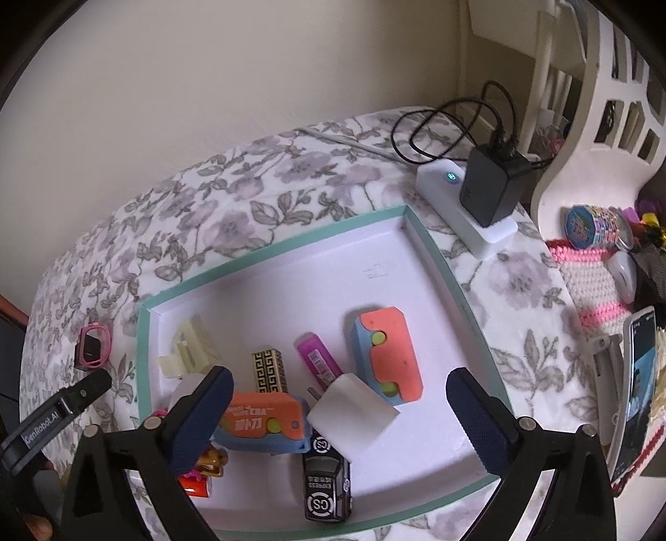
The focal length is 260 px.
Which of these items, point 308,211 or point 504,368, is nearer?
point 504,368

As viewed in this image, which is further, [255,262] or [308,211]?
[308,211]

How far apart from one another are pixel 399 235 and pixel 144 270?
0.33 metres

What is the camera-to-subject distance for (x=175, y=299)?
23.1 cm

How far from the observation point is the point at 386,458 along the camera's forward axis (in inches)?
5.65

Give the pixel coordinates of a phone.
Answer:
(636, 396)

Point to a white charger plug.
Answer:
(350, 412)

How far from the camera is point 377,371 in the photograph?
160 mm

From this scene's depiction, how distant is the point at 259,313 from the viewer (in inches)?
8.68

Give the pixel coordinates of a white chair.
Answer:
(600, 124)

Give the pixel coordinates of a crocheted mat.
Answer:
[592, 283]

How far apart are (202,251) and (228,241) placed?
0.124ft

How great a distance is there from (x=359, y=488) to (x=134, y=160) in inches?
24.17

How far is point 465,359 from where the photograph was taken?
170 mm

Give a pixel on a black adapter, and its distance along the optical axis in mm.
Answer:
(483, 195), 176 mm

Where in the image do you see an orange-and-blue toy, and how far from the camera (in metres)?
[389,354], 0.165 metres

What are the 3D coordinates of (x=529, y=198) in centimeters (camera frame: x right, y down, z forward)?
(24.0, -9.5, 24.1)

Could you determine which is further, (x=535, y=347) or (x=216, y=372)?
(x=535, y=347)

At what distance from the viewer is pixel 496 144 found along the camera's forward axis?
147 millimetres

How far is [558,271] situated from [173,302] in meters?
0.41

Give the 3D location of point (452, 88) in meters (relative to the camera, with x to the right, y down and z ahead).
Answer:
(0.228, -0.364, 0.373)

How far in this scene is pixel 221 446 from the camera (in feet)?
0.53

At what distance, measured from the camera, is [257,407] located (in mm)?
143
